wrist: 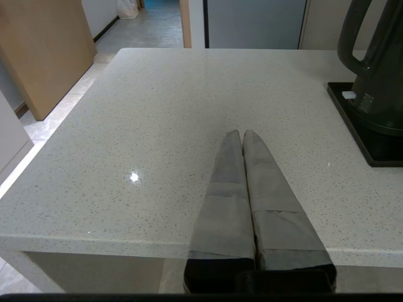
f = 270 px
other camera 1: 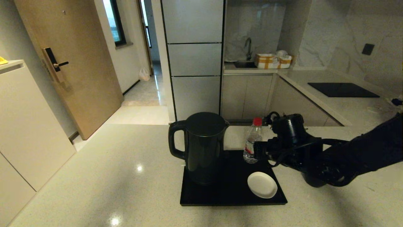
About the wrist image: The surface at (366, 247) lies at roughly 31.8 cm from the camera.
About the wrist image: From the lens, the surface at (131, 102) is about 57.3 cm away.
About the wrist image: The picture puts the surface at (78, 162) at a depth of 44.9 cm.
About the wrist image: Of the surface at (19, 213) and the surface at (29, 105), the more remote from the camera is the surface at (29, 105).
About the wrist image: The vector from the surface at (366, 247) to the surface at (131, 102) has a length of 48.3 cm.
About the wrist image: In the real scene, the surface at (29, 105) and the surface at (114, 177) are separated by 165.6 cm, point to point.
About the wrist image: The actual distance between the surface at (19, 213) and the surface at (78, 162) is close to 10.9 cm.
